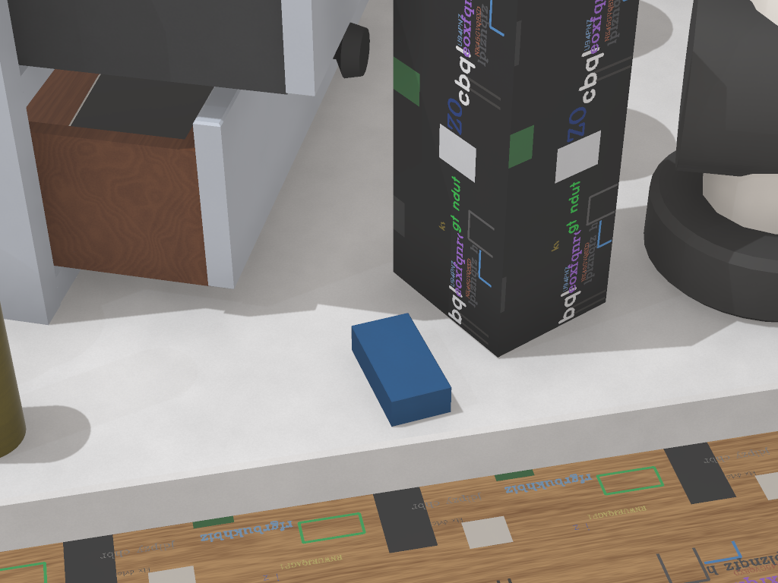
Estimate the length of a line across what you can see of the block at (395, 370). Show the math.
True span ~ 2.9 cm
Endpoints: (370, 384), (431, 353)
Apparent span = sqrt((431 - 370)**2 + (384 - 353)**2) = 68 px
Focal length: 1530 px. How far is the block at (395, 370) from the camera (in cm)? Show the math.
Distance = focal length * true span / apparent span = 1530 * 2.9 / 68 = 65.2 cm
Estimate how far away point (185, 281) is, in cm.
69.1
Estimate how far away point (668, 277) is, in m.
0.708
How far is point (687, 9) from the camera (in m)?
0.923
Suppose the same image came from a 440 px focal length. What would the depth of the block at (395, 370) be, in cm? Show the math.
Distance = focal length * true span / apparent span = 440 * 2.9 / 68 = 18.8 cm
